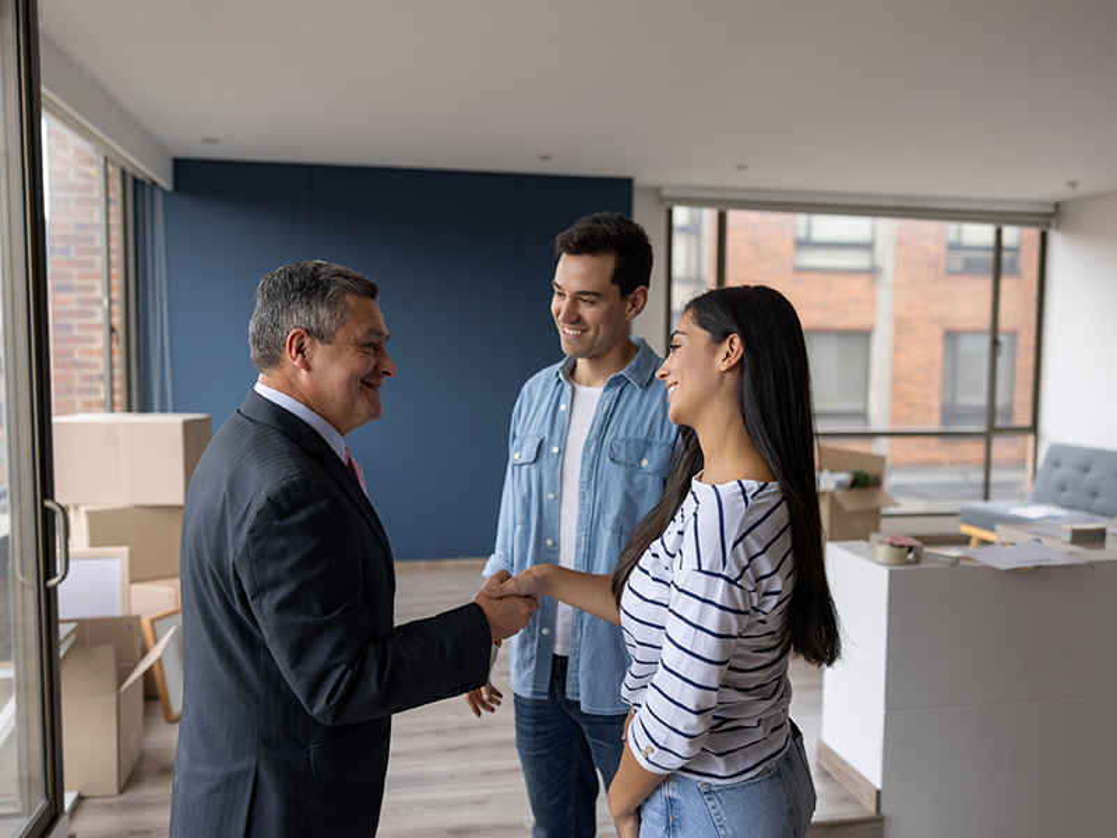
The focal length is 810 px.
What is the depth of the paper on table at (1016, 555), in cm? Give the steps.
Endpoints: (962, 551), (1084, 561)
Real size ≈ 36.9 cm
Size in the image = √((1084 − 962)² + (561 − 551)²) = 122 px
Depth = focal length × real size / size in the image = 810 × 36.9 / 122 = 245.0 cm
